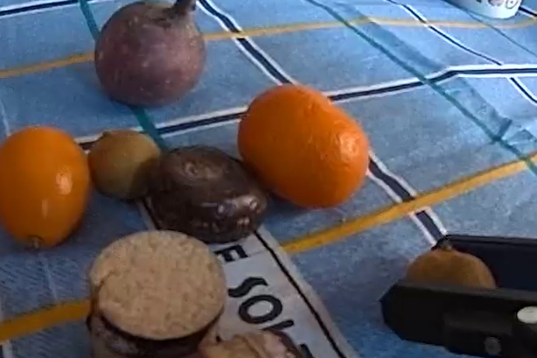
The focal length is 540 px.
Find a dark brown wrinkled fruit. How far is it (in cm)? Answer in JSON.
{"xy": [205, 194], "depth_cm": 16.2}
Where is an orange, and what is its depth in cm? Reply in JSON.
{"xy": [307, 151], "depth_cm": 17.0}
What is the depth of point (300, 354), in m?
0.113
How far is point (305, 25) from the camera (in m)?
0.312
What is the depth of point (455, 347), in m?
0.129
